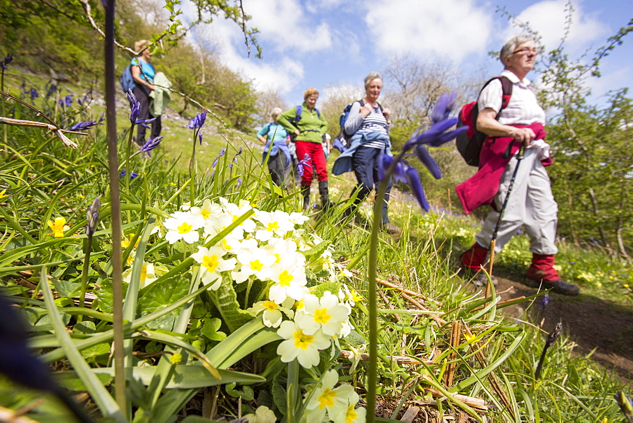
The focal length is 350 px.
**Can you see whether the dark trousers at (x=368, y=176) or the walking stick is farther from the camera?**
The dark trousers

**I'm about to grab the dark backpack at (x=470, y=119). How wide is it?**
26 cm

**Measured side to side, is the white trousers at (x=525, y=207) larger than 70 cm? Answer yes or no.**
No

